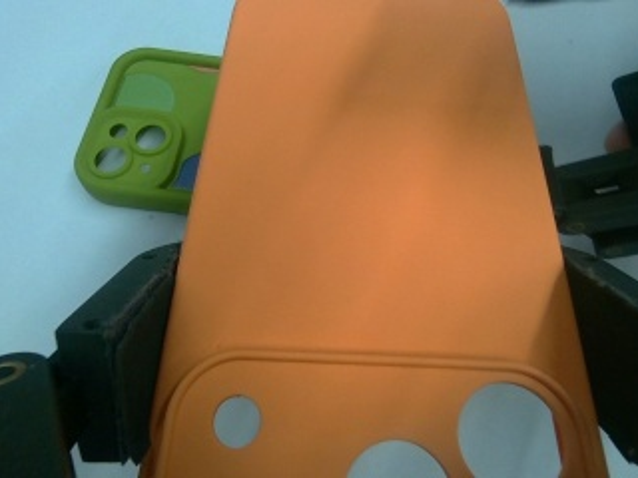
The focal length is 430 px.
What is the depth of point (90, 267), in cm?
17.1
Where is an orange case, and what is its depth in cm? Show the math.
Pixel: (371, 299)
Opposite edges: (187, 239), (556, 237)
Size in the image = sqrt((556 - 187)^2 + (239 - 237)^2) = 369 px
Physical size: about 6.7 cm
Distance = focal length * physical size / size in the image = 430 * 6.7 / 369 = 7.8 cm
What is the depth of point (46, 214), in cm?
17.8
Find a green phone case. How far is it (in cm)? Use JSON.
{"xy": [136, 162], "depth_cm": 17.6}
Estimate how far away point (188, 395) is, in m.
0.067
